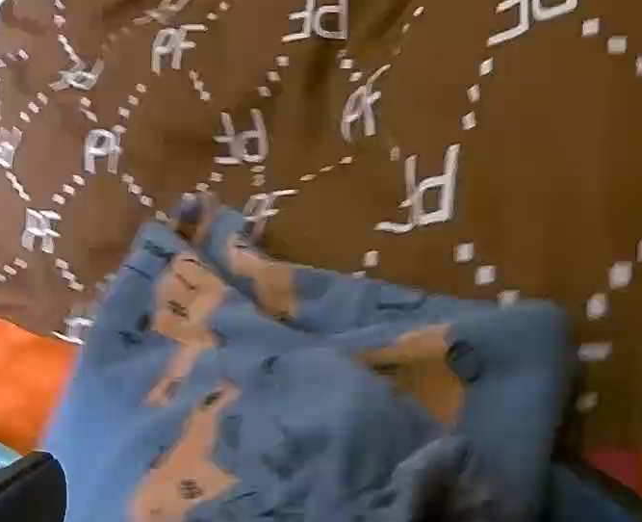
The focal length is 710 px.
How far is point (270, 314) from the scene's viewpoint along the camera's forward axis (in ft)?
0.763

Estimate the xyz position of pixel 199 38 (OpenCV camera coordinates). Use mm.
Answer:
(-65, -121, 373)

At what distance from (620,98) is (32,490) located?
0.151 metres

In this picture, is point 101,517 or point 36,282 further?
point 36,282

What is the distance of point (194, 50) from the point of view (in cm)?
37.2

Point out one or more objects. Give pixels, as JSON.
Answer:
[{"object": "pants", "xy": [289, 410]}]

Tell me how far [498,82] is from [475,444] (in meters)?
0.104

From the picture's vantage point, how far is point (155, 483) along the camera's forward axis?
7.98 inches

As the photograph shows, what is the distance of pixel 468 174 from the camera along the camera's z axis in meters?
0.199

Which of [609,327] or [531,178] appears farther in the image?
[531,178]

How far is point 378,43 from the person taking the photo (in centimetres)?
29.2

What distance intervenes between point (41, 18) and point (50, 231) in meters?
0.180

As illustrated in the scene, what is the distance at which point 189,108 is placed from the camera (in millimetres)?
367

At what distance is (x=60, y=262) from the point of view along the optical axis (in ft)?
1.375

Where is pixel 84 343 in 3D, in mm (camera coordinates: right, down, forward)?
(-96, 33, 280)

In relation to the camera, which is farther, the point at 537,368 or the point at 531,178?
the point at 531,178

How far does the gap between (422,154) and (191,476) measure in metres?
0.118

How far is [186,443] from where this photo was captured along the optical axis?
7.95 inches
